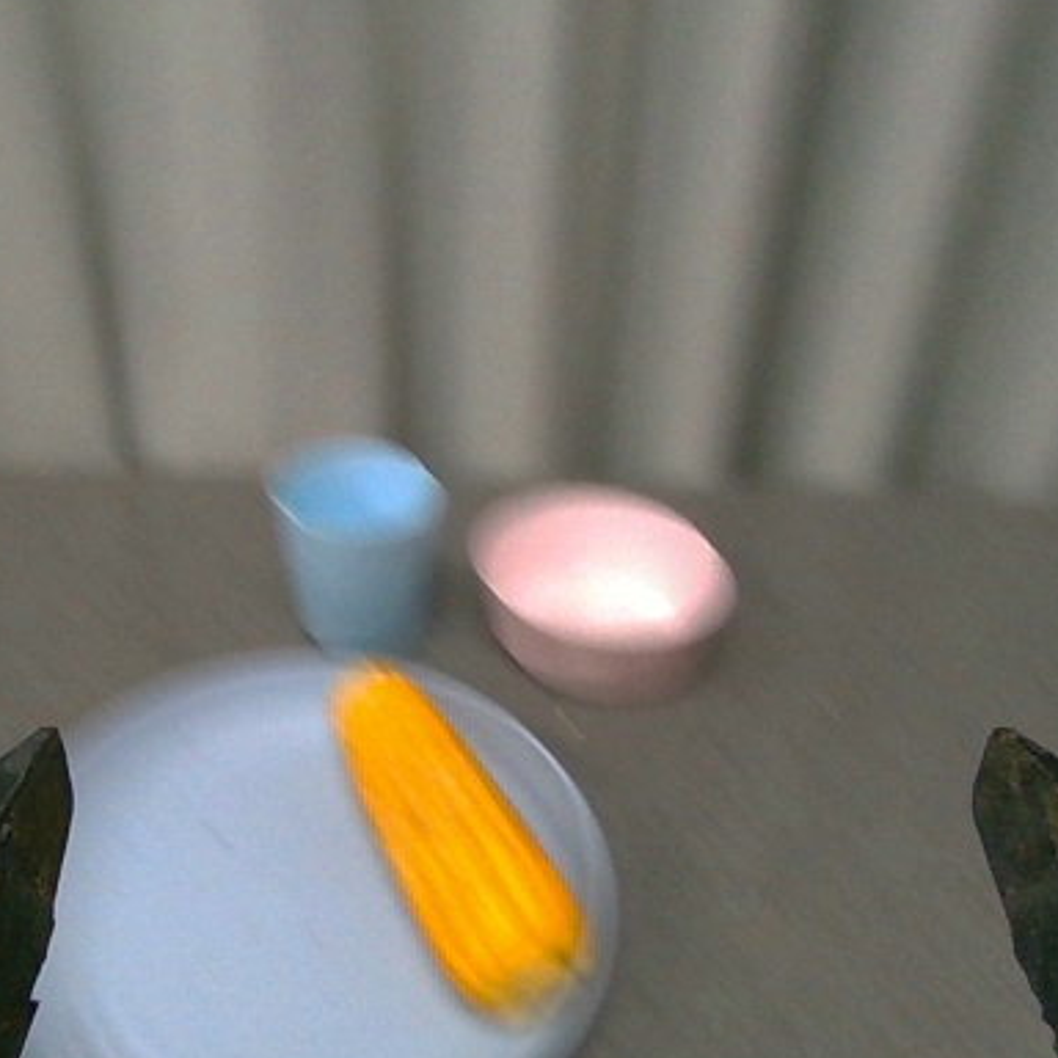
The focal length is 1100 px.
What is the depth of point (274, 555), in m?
0.611
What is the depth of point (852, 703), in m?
0.513
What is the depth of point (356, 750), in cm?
43.7
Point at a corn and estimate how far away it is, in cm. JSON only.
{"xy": [500, 916], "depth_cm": 35.9}
